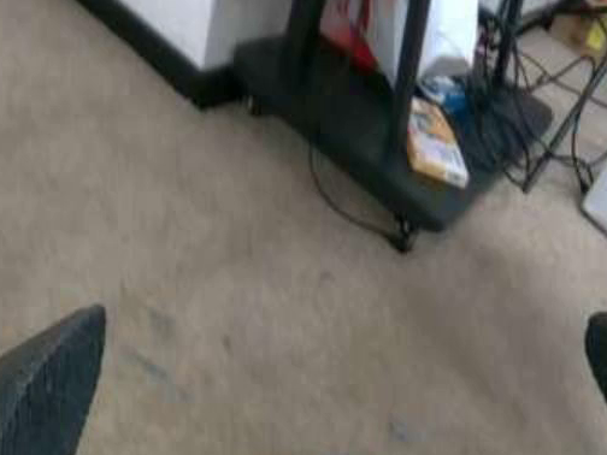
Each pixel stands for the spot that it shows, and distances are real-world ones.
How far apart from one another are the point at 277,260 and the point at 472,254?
36.8 centimetres

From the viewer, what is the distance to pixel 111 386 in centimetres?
56.8

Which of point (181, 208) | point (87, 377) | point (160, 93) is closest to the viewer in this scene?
point (87, 377)

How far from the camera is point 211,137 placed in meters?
0.941

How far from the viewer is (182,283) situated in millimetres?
703

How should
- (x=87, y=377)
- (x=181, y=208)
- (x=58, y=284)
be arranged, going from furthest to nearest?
(x=181, y=208) → (x=58, y=284) → (x=87, y=377)

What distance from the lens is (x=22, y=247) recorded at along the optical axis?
653 mm

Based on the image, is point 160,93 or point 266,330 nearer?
point 266,330

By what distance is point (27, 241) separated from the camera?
0.661 meters

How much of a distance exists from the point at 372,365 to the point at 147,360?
0.907 feet

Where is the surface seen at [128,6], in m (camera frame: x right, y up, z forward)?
(-0.302, 0.283, 1.034)

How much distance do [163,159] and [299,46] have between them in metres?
0.280

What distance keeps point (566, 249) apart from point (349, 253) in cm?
49.7

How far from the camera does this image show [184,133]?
0.927m

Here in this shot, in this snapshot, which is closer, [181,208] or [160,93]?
[181,208]

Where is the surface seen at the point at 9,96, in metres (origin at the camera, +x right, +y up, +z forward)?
(-0.416, 0.137, 0.834)

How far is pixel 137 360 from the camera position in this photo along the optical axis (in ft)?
1.970

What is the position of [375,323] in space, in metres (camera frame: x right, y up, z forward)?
(0.095, -0.097, 0.779)

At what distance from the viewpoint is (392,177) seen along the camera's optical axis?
89.6 centimetres

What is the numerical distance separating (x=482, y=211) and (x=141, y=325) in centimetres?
69.6

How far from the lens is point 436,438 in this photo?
0.675m

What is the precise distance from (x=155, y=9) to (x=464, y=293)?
2.003ft
